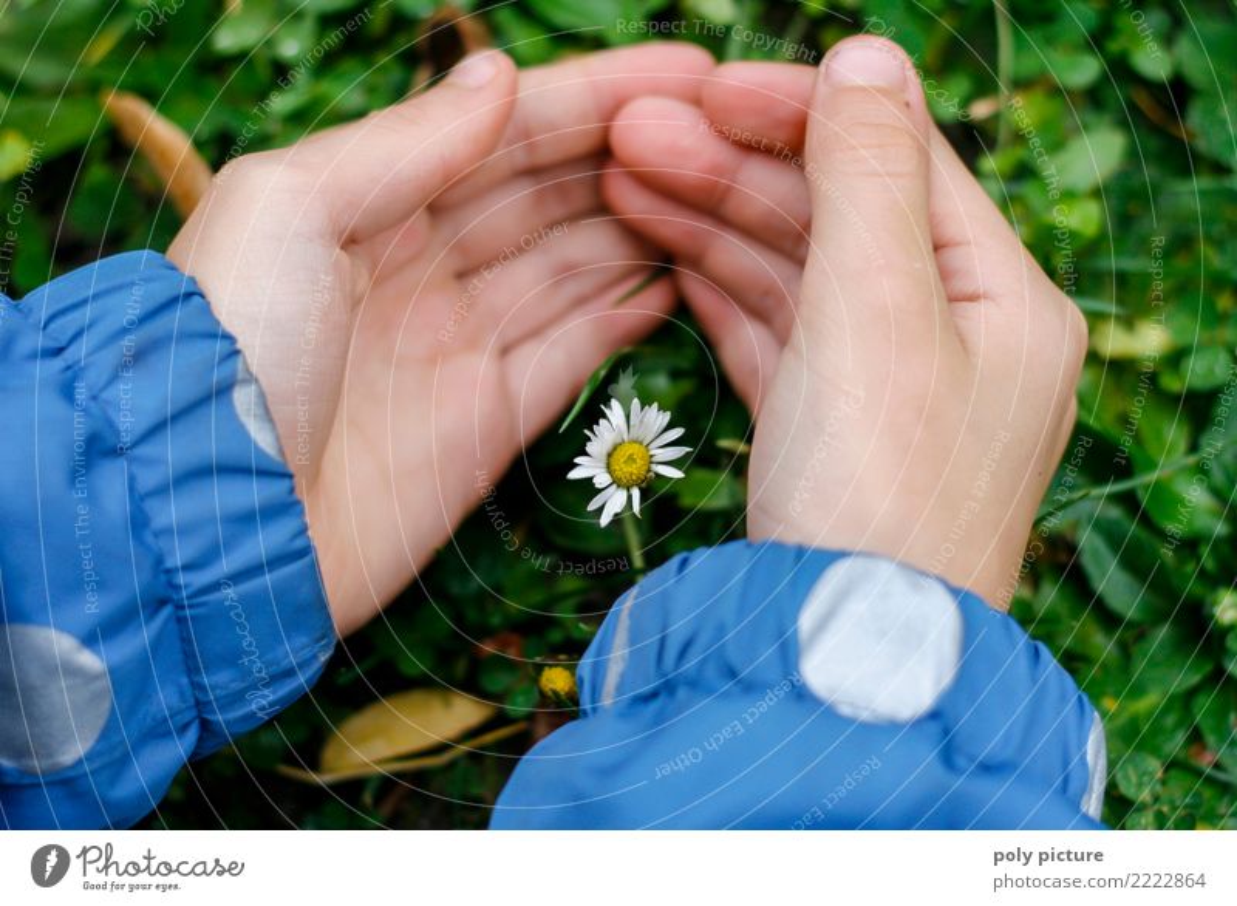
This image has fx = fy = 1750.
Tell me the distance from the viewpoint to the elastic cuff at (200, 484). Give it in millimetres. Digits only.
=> 319
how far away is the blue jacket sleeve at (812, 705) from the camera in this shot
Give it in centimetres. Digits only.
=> 30.9
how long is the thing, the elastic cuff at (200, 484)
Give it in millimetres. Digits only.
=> 88
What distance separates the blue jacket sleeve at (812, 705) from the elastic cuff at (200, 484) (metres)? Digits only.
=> 0.117
